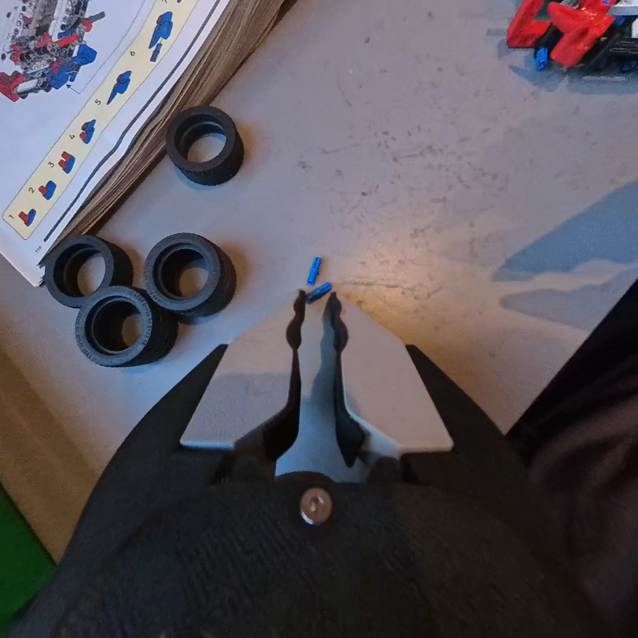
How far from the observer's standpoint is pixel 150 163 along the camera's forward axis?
0.547 feet

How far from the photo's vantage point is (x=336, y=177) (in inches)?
6.42

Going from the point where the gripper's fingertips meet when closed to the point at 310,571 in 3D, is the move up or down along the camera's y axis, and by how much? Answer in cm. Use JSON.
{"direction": "down", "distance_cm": 5.5}

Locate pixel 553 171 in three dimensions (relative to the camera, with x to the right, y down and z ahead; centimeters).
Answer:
(13.6, -8.6, 15.5)

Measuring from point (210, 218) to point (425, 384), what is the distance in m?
0.15

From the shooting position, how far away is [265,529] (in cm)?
4.7

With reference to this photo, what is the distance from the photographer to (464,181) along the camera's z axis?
158 mm

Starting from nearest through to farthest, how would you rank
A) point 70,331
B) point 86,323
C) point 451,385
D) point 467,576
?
1. point 467,576
2. point 451,385
3. point 86,323
4. point 70,331

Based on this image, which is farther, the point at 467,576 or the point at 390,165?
the point at 390,165

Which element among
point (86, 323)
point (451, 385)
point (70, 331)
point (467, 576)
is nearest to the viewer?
point (467, 576)

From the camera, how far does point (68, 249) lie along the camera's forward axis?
15.3 cm

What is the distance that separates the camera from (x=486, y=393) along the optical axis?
14.5 centimetres

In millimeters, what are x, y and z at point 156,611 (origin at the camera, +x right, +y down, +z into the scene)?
(-23, 42, 39)

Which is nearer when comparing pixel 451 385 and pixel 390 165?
pixel 451 385

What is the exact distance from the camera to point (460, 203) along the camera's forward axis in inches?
6.17

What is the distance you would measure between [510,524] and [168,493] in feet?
0.22

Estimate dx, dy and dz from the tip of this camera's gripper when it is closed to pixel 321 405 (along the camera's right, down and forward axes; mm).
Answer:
(2, 63, -3)

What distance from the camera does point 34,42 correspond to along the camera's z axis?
169 mm

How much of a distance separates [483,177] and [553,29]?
0.277 feet

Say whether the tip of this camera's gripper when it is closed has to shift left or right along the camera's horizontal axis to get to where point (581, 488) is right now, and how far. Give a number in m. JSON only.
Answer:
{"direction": "right", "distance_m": 0.141}

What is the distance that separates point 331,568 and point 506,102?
0.771 feet

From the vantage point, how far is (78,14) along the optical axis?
0.17 metres

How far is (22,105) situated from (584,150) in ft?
1.11

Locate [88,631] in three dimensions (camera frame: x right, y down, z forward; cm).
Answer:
(-3.2, 4.3, 3.7)

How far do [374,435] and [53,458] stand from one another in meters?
0.19

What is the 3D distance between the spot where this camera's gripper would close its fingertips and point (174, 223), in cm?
10.1

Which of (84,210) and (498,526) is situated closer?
(498,526)
